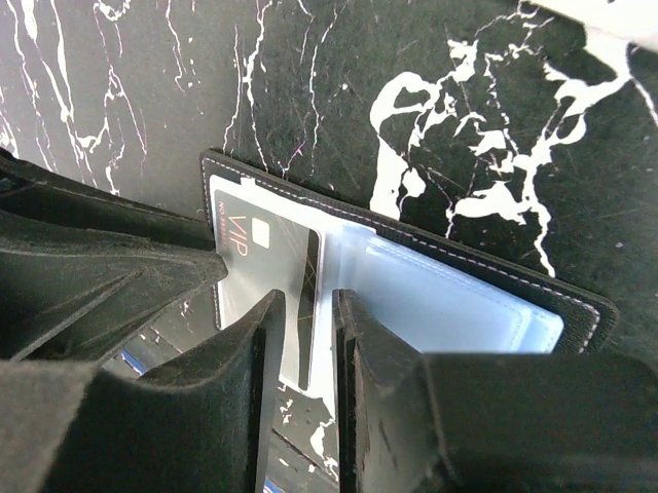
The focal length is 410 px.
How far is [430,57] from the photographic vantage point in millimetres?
104

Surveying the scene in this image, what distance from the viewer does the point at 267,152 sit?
152 mm

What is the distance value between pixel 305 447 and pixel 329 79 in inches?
7.88

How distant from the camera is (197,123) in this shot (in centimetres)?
16.8

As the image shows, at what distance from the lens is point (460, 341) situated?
0.424ft

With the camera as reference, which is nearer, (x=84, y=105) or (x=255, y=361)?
(x=255, y=361)

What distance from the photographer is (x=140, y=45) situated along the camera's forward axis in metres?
0.168

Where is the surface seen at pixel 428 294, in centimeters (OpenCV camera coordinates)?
(3.2, 1.4, 13.0)

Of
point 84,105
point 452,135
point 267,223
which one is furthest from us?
point 84,105

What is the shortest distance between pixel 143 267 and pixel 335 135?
81 millimetres

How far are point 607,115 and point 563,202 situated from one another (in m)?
0.022

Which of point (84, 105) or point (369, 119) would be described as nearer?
point (369, 119)

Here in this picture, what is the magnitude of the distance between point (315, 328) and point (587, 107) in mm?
122

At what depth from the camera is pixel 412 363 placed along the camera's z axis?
78 mm

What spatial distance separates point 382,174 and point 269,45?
0.185 feet

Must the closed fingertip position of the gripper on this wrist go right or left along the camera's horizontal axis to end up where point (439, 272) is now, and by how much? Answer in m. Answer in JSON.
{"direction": "right", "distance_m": 0.042}

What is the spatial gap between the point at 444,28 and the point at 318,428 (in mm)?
193

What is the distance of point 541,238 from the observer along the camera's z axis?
108 millimetres

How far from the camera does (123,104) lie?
193 mm

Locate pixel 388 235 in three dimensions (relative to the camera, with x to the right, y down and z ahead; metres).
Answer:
(0.019, -0.005, 0.135)

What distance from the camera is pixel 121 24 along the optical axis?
16.9 centimetres

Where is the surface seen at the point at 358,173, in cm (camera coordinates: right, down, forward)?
(0.9, -2.5, 13.3)

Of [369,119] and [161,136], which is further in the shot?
[161,136]

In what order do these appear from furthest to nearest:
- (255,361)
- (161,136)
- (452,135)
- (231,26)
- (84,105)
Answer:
(84,105), (161,136), (231,26), (452,135), (255,361)

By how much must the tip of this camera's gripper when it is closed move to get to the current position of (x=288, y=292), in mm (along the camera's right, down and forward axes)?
(-9, 1, 21)

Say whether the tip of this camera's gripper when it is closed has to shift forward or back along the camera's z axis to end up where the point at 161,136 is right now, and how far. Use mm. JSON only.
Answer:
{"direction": "forward", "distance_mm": 36}

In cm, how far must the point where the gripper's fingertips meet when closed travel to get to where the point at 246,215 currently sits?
4.5
